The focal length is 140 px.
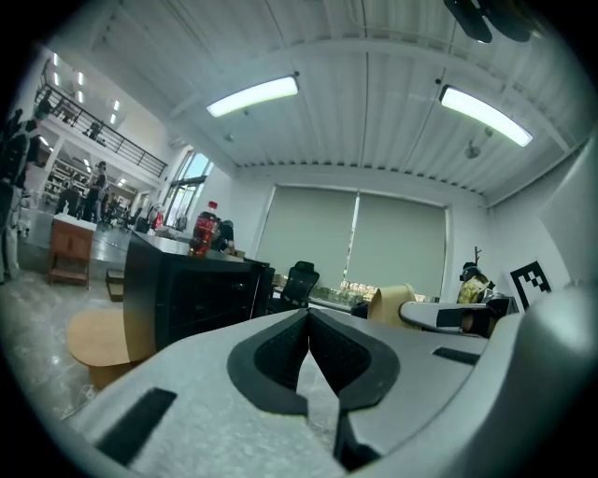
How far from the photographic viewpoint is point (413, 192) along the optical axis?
2082mm

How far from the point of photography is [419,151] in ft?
5.053

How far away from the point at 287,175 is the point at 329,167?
2.920 ft

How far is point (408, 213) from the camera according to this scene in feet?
7.297

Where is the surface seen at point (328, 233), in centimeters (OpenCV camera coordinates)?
(49.5, -10.9, 254.6)

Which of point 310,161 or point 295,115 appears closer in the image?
point 295,115

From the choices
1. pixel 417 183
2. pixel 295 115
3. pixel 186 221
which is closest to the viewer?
pixel 295 115

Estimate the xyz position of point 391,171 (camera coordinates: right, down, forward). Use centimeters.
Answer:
(166.6, -126.5, 219.3)

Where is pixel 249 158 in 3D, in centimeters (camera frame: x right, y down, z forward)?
(-115.4, -183.9, 281.8)

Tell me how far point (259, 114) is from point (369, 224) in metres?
2.536

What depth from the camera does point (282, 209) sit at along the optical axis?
9.551ft

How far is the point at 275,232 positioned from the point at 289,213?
49.3 centimetres

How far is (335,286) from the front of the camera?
2327 millimetres

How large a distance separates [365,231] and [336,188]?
0.996 m

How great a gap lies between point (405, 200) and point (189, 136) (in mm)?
4284

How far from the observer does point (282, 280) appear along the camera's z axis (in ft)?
8.507

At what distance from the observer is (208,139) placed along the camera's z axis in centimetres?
225.4

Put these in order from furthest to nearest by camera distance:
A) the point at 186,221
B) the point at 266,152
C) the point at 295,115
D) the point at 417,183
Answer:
the point at 186,221, the point at 266,152, the point at 417,183, the point at 295,115

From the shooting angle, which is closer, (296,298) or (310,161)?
(296,298)

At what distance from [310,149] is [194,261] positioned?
2.594 meters

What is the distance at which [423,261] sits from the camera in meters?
2.003

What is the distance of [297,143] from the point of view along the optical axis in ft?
7.037

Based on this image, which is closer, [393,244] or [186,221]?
[393,244]
